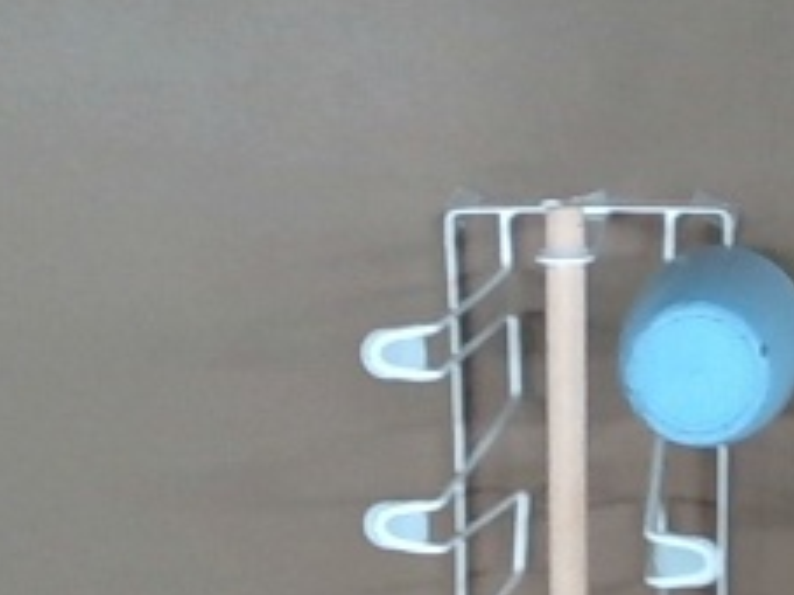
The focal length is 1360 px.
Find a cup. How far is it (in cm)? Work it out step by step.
Location: (715, 344)
Edges: (648, 281), (779, 412)
Size in pixels = sqrt((779 - 648)^2 + (412 - 281)^2) = 185 px
Physical size ≈ 6.9 cm
Distance from the camera = focal length * physical size / size in pixels = 1360 * 6.9 / 185 = 50.7 cm
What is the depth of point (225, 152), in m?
0.66
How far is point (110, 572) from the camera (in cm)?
70.6
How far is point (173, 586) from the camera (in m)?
0.70
